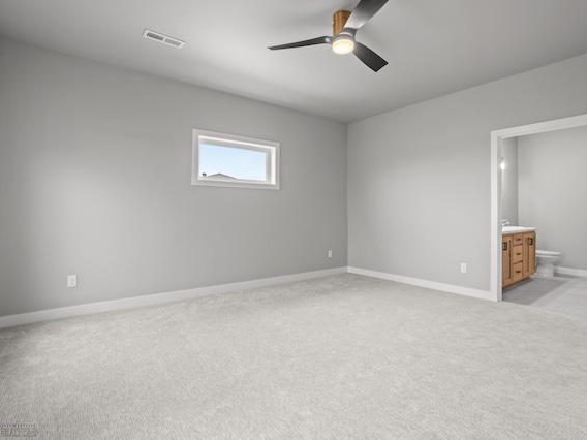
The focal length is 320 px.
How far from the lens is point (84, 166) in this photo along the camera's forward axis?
346 cm

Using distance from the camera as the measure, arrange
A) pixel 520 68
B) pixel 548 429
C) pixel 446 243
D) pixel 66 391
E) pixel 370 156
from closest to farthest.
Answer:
pixel 548 429, pixel 66 391, pixel 520 68, pixel 446 243, pixel 370 156

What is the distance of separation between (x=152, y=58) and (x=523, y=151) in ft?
22.1

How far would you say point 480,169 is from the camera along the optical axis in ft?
13.2

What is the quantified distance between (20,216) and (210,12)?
8.51 feet

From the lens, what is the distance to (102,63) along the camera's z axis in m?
3.55

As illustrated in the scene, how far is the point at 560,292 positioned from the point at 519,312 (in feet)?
4.96

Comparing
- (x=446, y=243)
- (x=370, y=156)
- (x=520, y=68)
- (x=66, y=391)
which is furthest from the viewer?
(x=370, y=156)

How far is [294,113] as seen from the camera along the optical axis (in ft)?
16.8

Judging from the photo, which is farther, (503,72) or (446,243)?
(446,243)

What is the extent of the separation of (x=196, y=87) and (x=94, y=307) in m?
2.87

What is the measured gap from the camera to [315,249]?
5398 millimetres

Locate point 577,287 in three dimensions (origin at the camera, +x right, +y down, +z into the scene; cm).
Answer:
(419, 100, 452)

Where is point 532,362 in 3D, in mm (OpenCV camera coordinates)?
(1733, 1028, 2233)

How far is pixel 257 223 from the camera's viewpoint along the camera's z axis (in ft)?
15.5

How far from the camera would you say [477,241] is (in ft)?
13.3

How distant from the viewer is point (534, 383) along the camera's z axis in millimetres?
1943

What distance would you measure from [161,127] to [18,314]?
7.85 ft

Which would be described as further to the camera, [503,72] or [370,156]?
[370,156]

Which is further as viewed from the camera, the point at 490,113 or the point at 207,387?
the point at 490,113

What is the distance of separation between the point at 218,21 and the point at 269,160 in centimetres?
235

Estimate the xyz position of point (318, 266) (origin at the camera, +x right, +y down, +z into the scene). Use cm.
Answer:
(44, 80, 544)

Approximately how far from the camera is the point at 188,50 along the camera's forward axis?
323 cm
